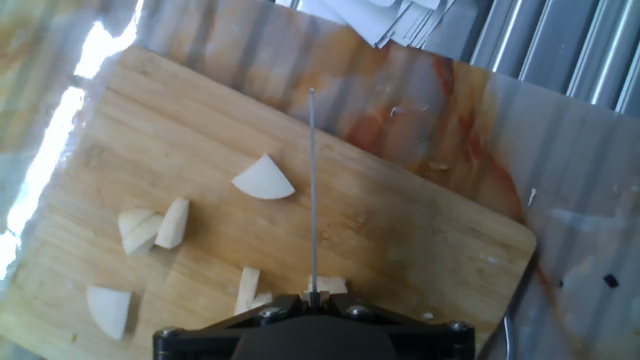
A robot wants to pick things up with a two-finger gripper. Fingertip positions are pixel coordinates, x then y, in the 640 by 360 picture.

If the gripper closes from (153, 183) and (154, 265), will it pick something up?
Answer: No

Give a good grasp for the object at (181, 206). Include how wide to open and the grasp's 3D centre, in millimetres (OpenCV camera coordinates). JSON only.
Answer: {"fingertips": [[153, 218], [200, 225]], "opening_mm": 34, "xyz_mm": [-104, 33, 323]}

